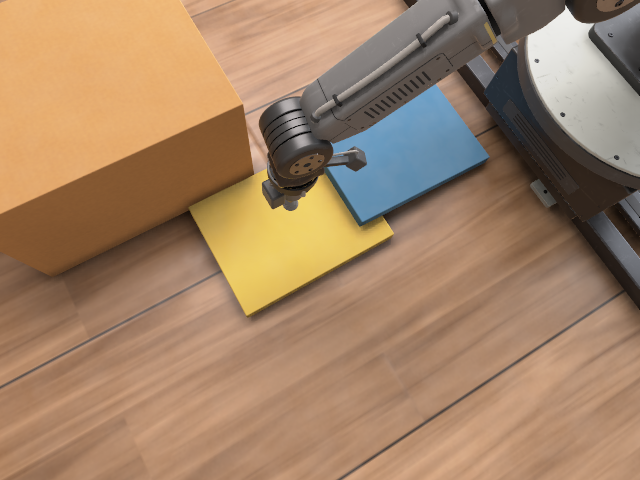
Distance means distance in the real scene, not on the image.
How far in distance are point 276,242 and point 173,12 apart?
0.421 metres

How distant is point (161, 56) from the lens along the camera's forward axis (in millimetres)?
737

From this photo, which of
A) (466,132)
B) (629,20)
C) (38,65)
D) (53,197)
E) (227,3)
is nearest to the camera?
(53,197)

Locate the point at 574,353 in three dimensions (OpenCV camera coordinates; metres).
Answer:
(0.477, 0.213, 0.898)

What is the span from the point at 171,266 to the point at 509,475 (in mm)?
707

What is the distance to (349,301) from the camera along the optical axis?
35.50 inches

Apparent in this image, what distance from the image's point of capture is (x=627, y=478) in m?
0.836

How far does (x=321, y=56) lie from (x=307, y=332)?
0.610 metres

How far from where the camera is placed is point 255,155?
38.69 inches

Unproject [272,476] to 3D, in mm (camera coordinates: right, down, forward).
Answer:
(-80, 397, 802)

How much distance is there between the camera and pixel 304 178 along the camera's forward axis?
60.6 centimetres

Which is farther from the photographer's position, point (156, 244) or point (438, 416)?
point (156, 244)

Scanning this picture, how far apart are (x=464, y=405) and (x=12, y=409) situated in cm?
78.0

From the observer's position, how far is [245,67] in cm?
104.6

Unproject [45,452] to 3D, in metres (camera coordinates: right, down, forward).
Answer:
(-0.455, 0.352, 0.793)

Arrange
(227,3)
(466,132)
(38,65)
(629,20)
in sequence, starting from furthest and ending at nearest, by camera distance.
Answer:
(227,3) > (466,132) > (629,20) > (38,65)

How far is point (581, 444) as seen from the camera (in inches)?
33.41

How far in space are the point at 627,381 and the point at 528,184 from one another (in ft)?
1.369

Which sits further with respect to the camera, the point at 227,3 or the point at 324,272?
the point at 227,3

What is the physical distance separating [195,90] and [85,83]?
0.162 metres

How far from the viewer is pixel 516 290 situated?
3.046 feet

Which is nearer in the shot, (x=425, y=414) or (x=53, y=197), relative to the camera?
(x=53, y=197)

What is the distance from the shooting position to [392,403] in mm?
850
